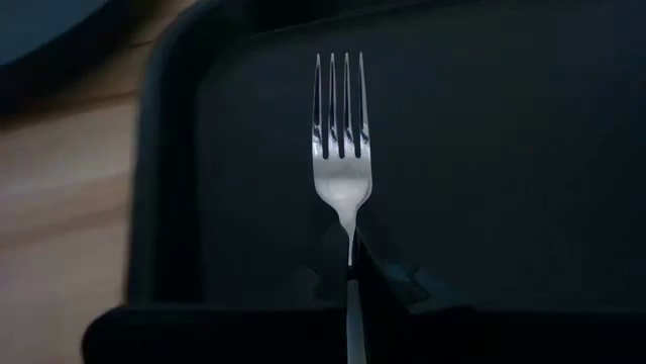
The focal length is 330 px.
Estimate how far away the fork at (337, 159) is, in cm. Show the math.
Actual span ≈ 2.1 cm
Opposite edges: (313, 161), (370, 158)
Span in pixels = sqrt((370 - 313)^2 + (161 - 158)^2) = 57 px
Distance from the camera = focal length * actual span / span in pixels = 330 * 2.1 / 57 = 12.2 cm
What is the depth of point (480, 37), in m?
0.167
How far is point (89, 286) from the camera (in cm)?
12.9
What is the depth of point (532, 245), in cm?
12.5
